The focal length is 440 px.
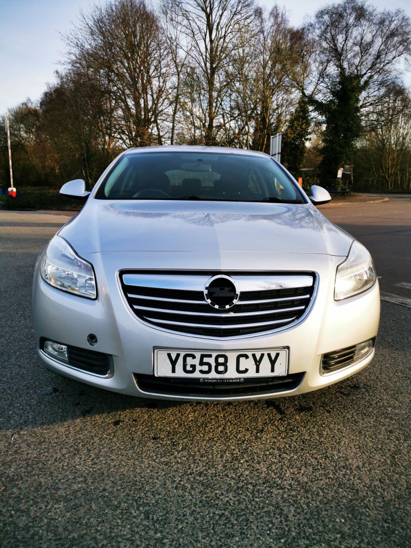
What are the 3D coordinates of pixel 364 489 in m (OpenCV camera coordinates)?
(0.60, 0.81, 1.67)

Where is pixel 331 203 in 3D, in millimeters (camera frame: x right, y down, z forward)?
(6696, -3730, 23578)

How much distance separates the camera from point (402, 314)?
394 cm

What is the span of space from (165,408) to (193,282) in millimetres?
744

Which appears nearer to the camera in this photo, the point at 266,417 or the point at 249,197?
the point at 266,417

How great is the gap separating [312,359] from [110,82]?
20714 millimetres

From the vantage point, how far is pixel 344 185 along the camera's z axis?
31.2 metres

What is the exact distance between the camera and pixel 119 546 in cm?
139

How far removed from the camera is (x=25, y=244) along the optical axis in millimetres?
7758

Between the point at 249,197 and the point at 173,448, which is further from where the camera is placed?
the point at 249,197

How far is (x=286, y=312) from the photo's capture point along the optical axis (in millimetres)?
1912

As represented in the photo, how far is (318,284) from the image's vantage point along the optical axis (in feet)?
6.47

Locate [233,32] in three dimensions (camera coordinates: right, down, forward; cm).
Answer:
(127, -1108, 2044)

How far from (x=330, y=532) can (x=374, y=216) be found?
14.3m

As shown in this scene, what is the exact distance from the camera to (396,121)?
112ft

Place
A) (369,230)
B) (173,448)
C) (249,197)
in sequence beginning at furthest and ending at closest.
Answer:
(369,230), (249,197), (173,448)

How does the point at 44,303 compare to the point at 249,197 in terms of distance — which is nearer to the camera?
the point at 44,303

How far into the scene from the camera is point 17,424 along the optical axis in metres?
2.05

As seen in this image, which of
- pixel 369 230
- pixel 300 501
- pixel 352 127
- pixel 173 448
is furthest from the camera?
pixel 352 127

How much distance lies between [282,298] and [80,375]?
972mm

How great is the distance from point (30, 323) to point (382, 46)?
34844 millimetres

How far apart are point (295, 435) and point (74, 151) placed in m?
21.7

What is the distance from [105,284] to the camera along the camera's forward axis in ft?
6.31
